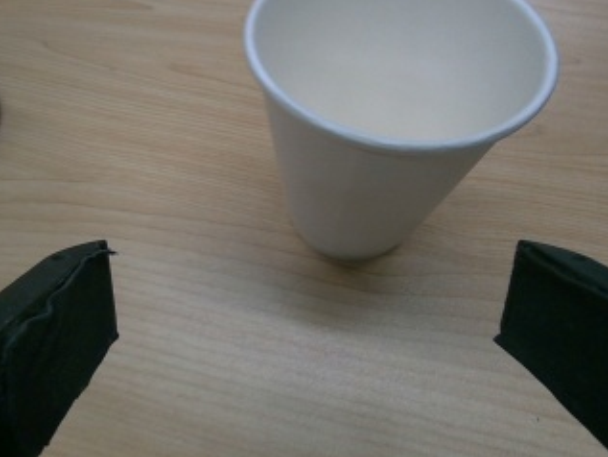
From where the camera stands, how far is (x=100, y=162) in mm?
217

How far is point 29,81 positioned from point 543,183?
0.988 ft

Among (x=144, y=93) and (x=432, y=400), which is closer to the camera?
(x=432, y=400)

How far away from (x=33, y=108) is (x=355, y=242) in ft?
0.678

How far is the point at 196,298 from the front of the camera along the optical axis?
181mm

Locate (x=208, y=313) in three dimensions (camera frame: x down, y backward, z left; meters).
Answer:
(0.037, -0.178, 0.042)

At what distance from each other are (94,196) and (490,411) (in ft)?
0.664

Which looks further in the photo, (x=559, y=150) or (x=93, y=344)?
(x=559, y=150)

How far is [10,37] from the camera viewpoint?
0.868 ft

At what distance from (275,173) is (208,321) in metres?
0.084

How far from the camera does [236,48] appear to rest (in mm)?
266

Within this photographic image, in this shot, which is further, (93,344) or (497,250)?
(497,250)

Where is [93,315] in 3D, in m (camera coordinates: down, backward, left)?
(0.016, -0.073, 0.038)

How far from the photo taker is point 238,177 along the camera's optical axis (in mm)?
216

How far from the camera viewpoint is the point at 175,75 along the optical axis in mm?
252

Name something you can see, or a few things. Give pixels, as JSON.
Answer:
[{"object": "upright paper cup", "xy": [396, 121]}]

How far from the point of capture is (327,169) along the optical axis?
12.6cm

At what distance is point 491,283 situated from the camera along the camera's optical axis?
0.634 feet
